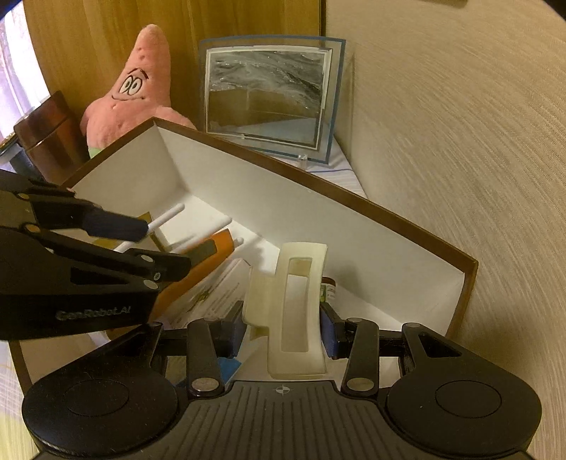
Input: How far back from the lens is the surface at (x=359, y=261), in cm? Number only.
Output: 19.6
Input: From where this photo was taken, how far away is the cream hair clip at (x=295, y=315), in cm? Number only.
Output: 13.2
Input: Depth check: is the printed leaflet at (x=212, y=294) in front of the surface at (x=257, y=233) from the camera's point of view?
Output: yes
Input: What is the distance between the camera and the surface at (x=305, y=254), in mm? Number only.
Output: 151
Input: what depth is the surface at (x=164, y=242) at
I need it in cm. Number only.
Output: 24.9
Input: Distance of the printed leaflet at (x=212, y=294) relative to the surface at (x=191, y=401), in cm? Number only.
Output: 16.1
